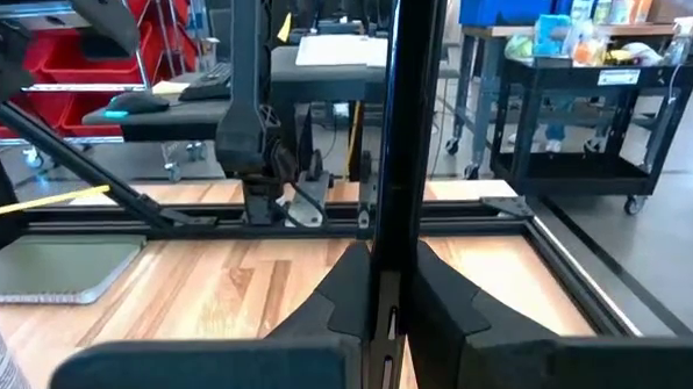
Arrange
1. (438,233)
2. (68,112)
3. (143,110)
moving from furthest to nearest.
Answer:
(68,112) → (143,110) → (438,233)

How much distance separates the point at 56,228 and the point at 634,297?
1.915m

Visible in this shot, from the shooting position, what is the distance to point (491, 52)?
7.259 feet

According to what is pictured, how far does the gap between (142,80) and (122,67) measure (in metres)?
0.159

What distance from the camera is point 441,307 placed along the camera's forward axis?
0.068 meters

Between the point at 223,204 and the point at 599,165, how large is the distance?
2387mm

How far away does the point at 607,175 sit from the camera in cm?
210.5

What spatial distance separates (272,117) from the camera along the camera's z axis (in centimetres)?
47.0

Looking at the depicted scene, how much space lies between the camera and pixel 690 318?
140.7cm

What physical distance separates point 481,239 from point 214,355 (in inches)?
20.71

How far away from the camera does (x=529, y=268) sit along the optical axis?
18.08 inches

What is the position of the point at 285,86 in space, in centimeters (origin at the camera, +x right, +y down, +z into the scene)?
(-12.2, -21.8, 76.0)

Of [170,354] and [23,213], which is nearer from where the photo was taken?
[170,354]

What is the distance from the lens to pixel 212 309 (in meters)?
0.408

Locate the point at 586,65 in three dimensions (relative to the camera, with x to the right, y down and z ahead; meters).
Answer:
(1.198, -0.644, 1.839)

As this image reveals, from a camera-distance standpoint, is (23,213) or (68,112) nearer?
(23,213)

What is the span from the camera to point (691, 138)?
2984 millimetres

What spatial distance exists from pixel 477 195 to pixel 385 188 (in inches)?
22.65

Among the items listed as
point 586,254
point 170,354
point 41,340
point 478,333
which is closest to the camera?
point 170,354

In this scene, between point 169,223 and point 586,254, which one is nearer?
point 169,223

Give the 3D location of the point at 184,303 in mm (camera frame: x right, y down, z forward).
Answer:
(-179, 121, 418)

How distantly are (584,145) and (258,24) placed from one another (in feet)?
8.971

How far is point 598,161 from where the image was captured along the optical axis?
2283 millimetres
